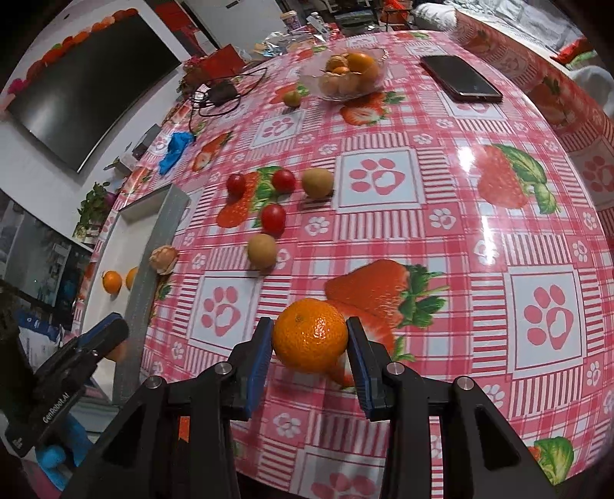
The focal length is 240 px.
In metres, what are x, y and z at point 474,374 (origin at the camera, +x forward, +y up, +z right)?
(0.101, -0.065, 0.095)

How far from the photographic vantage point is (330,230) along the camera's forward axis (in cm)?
17.8

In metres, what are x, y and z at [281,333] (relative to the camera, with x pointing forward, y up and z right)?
(0.102, -0.032, -0.013)

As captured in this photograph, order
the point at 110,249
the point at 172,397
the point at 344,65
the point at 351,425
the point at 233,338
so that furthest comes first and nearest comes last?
the point at 110,249
the point at 344,65
the point at 233,338
the point at 351,425
the point at 172,397

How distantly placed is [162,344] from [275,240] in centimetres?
16.0

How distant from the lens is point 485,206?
0.14 m

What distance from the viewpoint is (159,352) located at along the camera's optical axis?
198 millimetres

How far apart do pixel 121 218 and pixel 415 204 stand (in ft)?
1.57

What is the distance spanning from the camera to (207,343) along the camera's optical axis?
0.587 feet

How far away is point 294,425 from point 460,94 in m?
0.36

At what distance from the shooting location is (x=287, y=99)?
275mm

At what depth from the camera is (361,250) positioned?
162mm

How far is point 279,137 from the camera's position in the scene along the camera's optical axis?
26.4 cm

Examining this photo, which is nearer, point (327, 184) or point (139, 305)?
point (327, 184)

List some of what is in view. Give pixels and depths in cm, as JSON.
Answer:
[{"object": "round orange mandarin", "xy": [310, 335], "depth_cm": 9.7}]

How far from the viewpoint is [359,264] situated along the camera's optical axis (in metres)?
0.16

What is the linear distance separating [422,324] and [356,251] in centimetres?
6.7

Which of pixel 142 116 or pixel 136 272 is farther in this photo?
pixel 142 116
